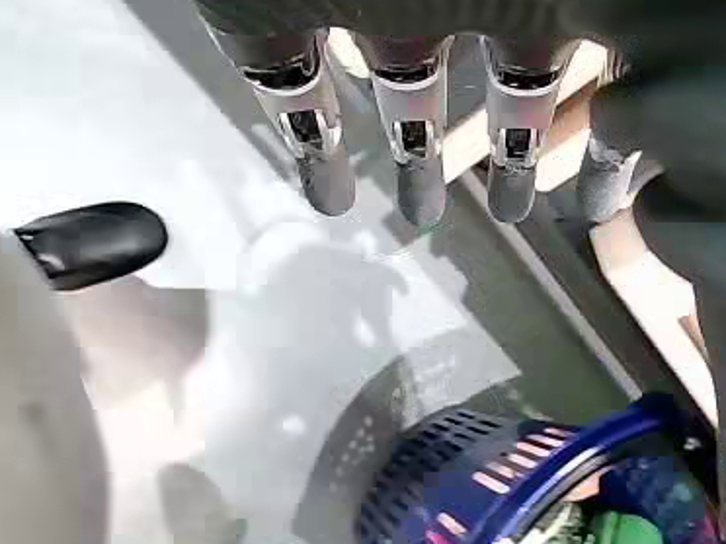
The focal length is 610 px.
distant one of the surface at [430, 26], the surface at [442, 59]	The surface at [442, 59].
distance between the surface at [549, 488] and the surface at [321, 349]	34.5 cm.
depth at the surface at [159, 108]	64.9 cm.
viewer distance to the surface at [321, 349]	66.4 cm.
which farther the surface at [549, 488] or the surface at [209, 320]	The surface at [209, 320].
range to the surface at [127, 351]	63.4 cm.
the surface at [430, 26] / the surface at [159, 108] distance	61.3 cm.
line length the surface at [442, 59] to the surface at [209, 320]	53.9 cm.
